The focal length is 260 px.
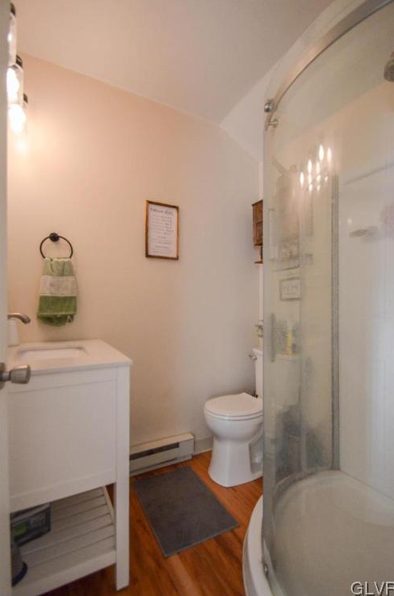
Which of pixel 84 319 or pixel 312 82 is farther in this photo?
pixel 84 319

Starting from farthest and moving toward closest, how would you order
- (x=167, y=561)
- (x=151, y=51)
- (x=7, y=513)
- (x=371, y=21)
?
(x=151, y=51) > (x=167, y=561) > (x=371, y=21) > (x=7, y=513)

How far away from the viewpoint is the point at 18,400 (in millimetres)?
834

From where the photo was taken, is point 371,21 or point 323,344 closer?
point 371,21

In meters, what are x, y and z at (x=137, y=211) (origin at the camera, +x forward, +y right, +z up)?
(1.72, -0.39, 0.57)

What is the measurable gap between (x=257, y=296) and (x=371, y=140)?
49.1 inches

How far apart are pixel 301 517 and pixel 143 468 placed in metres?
0.99

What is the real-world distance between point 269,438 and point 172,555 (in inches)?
26.3

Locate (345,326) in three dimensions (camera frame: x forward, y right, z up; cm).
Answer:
(131, 76, -14)

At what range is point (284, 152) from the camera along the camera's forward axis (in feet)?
3.54

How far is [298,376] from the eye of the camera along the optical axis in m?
1.13

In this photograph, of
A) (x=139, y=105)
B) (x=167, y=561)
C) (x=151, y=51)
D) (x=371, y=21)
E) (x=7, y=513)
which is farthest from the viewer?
(x=139, y=105)

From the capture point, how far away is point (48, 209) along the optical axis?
58.3 inches

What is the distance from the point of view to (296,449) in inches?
42.5

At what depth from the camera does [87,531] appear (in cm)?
105

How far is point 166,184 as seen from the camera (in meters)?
1.82

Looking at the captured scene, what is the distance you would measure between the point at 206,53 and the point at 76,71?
2.56 ft

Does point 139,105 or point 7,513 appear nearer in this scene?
point 7,513

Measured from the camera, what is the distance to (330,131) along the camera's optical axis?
3.80 feet

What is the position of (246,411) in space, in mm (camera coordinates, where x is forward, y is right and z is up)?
(1554, 300, -683)

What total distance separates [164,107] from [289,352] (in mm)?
1827

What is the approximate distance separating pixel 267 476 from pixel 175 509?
0.65 m

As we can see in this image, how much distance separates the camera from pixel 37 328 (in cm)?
145
